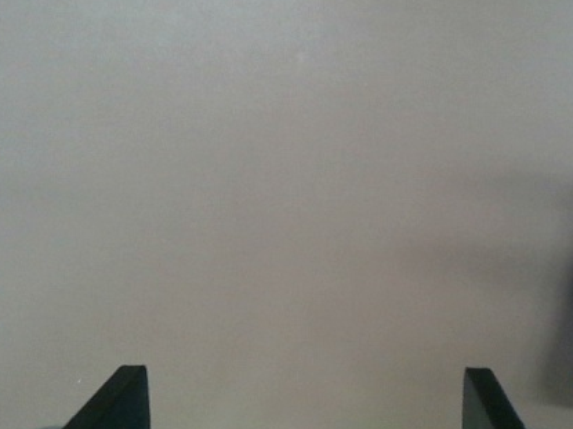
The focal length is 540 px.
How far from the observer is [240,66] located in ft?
1.951

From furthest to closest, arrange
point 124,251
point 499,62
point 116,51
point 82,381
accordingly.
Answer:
point 82,381 → point 124,251 → point 116,51 → point 499,62

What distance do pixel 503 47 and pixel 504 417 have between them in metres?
0.508

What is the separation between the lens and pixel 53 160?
0.664m

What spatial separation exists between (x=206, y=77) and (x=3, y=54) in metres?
0.242

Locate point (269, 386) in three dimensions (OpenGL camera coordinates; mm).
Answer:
(-20, -217, -685)

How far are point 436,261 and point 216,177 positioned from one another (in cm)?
27.4

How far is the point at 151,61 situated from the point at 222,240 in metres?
0.220

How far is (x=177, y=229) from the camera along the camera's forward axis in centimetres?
65.6

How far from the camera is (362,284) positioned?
630 mm

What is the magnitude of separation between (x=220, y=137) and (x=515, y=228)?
35.0cm

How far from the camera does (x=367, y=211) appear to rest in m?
0.608

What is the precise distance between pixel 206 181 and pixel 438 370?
358 millimetres

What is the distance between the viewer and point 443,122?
0.569 m

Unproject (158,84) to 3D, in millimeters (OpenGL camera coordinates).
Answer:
(-144, 147, -617)

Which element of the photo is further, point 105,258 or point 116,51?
point 105,258

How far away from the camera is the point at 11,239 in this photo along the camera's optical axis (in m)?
0.700

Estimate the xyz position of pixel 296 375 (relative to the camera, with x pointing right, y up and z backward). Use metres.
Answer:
(0.013, -0.201, -0.675)

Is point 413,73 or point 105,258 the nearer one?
point 413,73

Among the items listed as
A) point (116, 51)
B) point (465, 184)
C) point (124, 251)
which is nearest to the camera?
point (465, 184)

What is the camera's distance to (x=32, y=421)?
76.3 cm

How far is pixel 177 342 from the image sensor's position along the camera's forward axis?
693 mm

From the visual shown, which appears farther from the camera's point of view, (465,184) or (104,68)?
(104,68)
